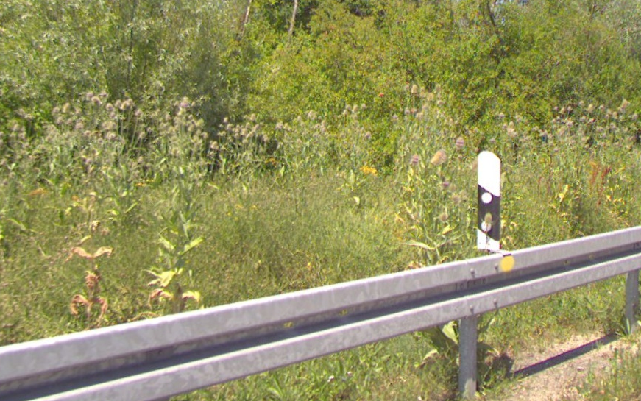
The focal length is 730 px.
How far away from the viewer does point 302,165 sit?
861 cm

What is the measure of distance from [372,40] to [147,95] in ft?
25.4

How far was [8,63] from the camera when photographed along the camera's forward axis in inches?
431

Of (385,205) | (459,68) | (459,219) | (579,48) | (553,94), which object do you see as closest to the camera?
(385,205)

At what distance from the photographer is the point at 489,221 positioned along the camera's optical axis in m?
7.24

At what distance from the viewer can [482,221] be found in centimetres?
721

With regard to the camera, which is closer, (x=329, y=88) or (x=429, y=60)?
(x=329, y=88)

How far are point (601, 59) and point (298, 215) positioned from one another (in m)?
21.1

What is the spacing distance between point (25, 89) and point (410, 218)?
21.0 feet

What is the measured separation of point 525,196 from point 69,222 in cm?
486

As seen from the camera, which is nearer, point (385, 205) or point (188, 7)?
point (385, 205)

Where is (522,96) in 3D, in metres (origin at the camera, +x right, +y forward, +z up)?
(5.38, 19.37, 2.69)

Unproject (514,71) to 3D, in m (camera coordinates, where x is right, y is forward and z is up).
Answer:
(5.78, 21.52, 3.70)

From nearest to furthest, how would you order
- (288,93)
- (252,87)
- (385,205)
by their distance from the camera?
(385,205), (252,87), (288,93)

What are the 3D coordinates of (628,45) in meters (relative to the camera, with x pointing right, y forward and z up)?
(10.44, 24.47, 5.07)

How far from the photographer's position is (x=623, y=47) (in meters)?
24.0

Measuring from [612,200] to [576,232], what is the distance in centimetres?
91

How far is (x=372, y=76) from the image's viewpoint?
1652 centimetres

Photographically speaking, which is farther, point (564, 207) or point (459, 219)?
point (564, 207)

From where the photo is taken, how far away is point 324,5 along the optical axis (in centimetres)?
1899

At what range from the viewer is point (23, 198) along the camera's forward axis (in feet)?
22.3

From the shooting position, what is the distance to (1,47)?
1050 cm

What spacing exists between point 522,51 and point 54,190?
18748 millimetres
